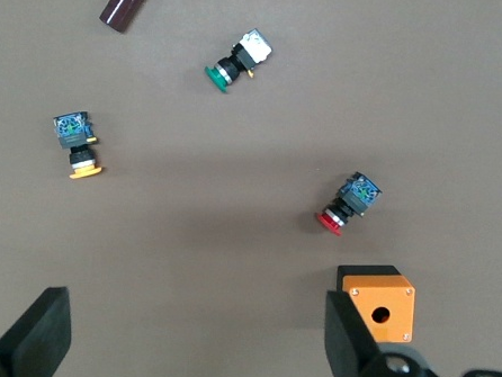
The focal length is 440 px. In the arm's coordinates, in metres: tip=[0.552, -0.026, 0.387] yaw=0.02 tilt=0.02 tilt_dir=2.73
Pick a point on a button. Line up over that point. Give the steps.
Button: pixel (77, 146)
Going straight down, the gripper lands at: (223, 155)
Offset right in the picture: about -0.177 m
Offset up in the picture: about 0.015 m
Picture right, in the arm's axes = (cos(yaw), sin(yaw)) = (cos(0.02), sin(0.02)) = (1.000, 0.020)
Picture up, in the arm's axes = (-sin(yaw), cos(yaw)) = (-0.020, 1.000)
Move = offset right * picture right + offset up * picture up = -0.177 * (1.000, 0.020) + 0.015 * (-0.020, 1.000) = (-0.177, 0.011) m
Goal = tip + move = (0.552, -0.026) + (-0.177, 0.011) = (0.375, -0.015) m
Distance to move = sqrt((-0.177)^2 + 0.011^2) = 0.177 m
Lined up to begin with (within 0.02 m)? 0.177 >= 0.02, so no
